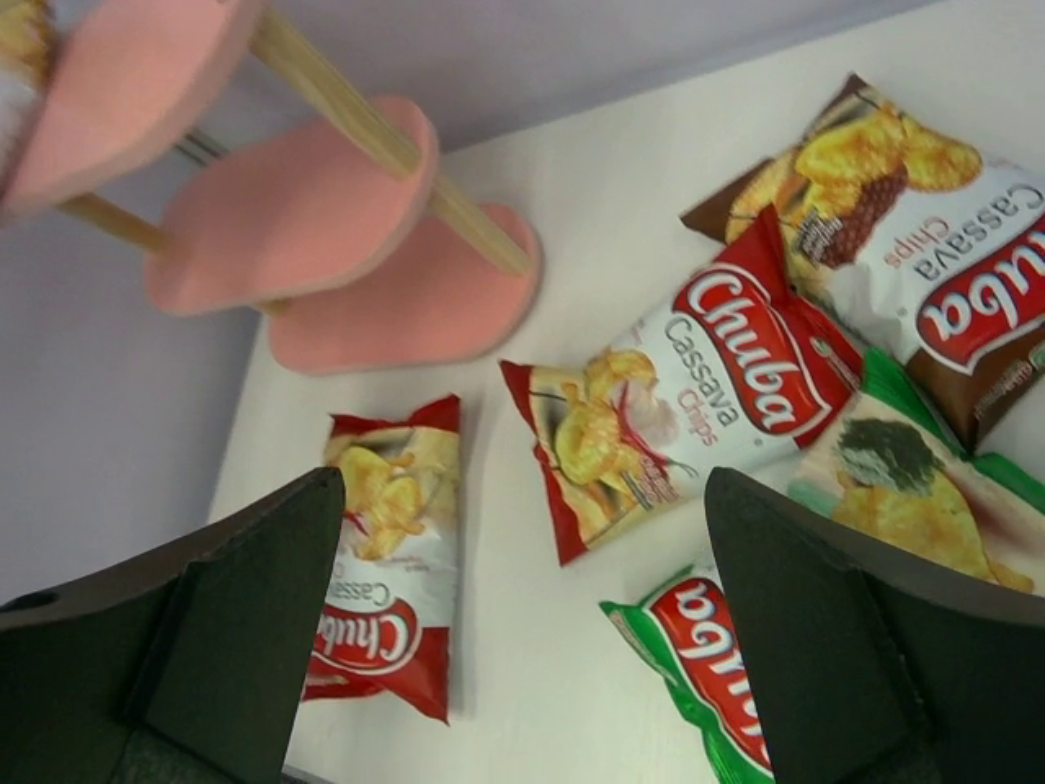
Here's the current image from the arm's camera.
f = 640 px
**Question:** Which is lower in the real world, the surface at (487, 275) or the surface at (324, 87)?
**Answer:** surface at (487, 275)

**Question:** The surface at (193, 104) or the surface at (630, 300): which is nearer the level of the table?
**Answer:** surface at (630, 300)

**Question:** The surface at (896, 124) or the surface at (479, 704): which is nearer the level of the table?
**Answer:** surface at (479, 704)

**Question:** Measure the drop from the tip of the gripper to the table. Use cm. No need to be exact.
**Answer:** 37

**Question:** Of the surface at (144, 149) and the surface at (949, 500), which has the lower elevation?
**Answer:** surface at (949, 500)

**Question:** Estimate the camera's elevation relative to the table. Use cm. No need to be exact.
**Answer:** 49

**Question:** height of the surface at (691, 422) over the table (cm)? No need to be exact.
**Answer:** 6

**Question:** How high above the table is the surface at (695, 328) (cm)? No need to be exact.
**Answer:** 8

